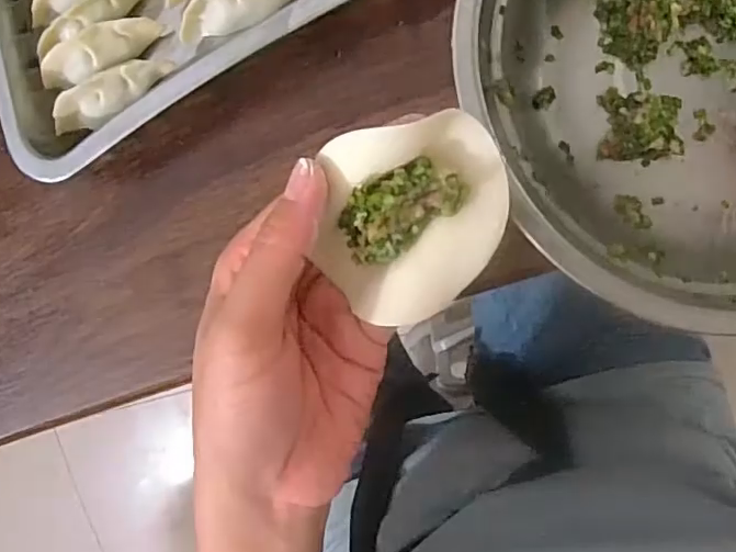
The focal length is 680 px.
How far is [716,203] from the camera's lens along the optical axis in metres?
0.30

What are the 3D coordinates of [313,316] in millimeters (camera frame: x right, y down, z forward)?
(-20, 14, 250)

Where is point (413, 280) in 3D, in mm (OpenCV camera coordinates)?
(15, 2, 221)

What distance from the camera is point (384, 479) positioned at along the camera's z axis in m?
0.47

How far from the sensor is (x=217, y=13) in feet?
1.03

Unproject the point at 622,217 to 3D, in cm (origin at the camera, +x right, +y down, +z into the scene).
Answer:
(11.8, -2.8, 29.9)

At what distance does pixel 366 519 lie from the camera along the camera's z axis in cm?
45.2

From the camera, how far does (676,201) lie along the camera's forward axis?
11.84 inches

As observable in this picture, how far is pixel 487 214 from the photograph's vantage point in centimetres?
21.8

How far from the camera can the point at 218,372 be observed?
0.21 metres

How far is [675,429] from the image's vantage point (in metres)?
0.44

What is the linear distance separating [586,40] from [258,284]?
205 millimetres

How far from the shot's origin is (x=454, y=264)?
219mm

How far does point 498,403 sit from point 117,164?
304 millimetres
